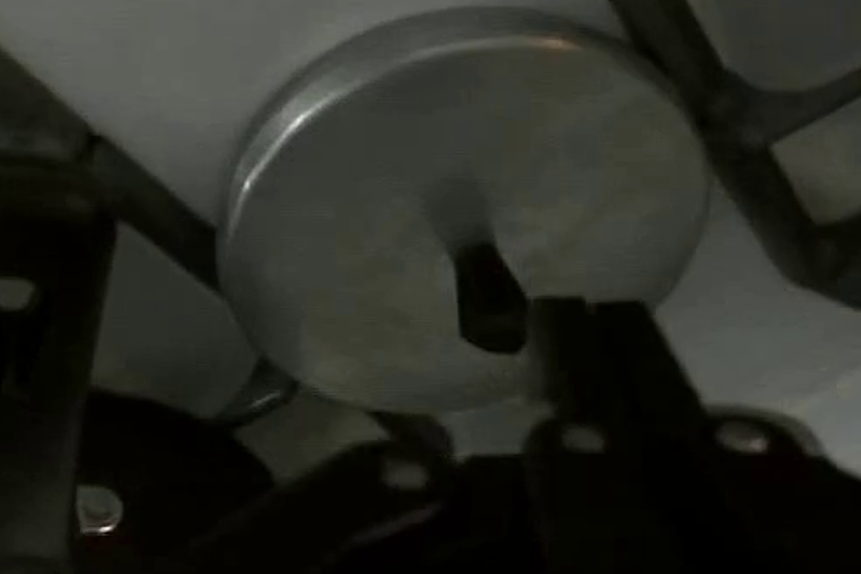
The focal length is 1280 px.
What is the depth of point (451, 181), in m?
0.38
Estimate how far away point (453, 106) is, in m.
0.36
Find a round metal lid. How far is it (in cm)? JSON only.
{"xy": [475, 127], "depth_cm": 36.5}
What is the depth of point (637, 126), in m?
0.37
